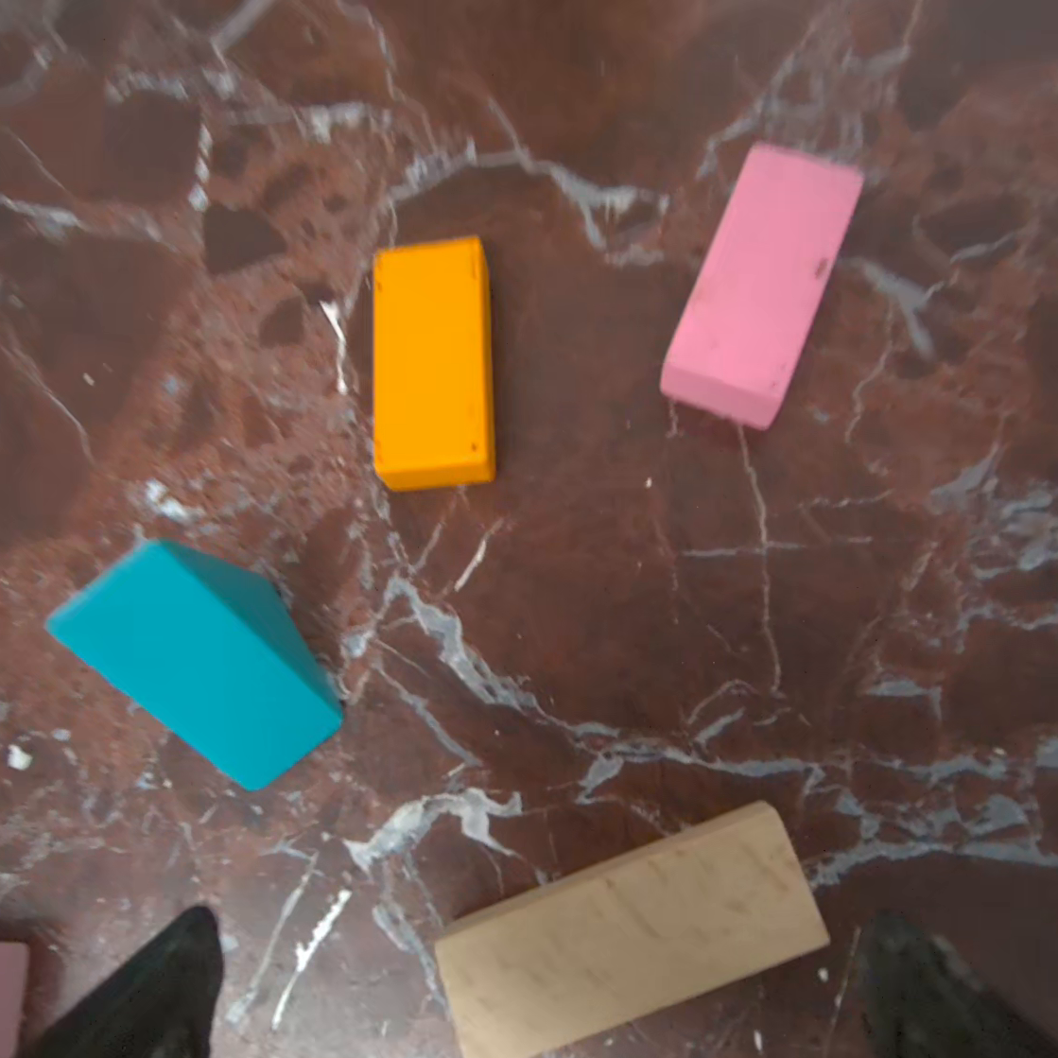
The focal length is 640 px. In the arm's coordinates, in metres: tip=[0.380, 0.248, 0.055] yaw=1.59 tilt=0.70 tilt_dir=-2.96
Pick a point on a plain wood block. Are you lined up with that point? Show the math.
Plain wood block: at (603, 947)
Spot straight below the gripper: (559, 863)
Error right in the image ≈ 0.010 m
Error up in the image ≈ -0.013 m
Image right, in the arm's axes = (cos(yaw), sin(yaw)) = (cos(1.59), sin(1.59)) = (-0.019, 1.000)
Image up, in the arm's axes = (-sin(yaw), cos(yaw)) = (-1.000, -0.019)
Move = error right × image right + error up × image up = 0.010 × (-0.019, 1.000) + (-0.013) × (-1.000, -0.019) = (0.013, 0.010) m
Goal = tip + move = (0.380, 0.248) + (0.013, 0.010) = (0.393, 0.258) m
Length of the move = √(0.013² + 0.010²) = 0.016 m
Lined up (within 0.02 m)? 0.016 < 0.02, so yes
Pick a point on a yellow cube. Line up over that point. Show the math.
Yellow cube: at (434, 344)
Spot straight below the gripper: (559, 863)
Error right in the image ≈ -0.029 m
Error up in the image ≈ 0.115 m
Image right, in the arm's axes = (cos(yaw), sin(yaw)) = (cos(1.59), sin(1.59)) = (-0.019, 1.000)
Image up, in the arm's axes = (-sin(yaw), cos(yaw)) = (-1.000, -0.019)
Move = error right × image right + error up × image up = -0.029 × (-0.019, 1.000) + 0.115 × (-1.000, -0.019) = (-0.114, -0.031) m
Goal = tip + move = (0.380, 0.248) + (-0.114, -0.031) = (0.266, 0.217) m
Length of the move = √((-0.114)² + (-0.031)²) = 0.118 m
Already lined up (within 0.02 m)? 0.118 ≥ 0.02, so no
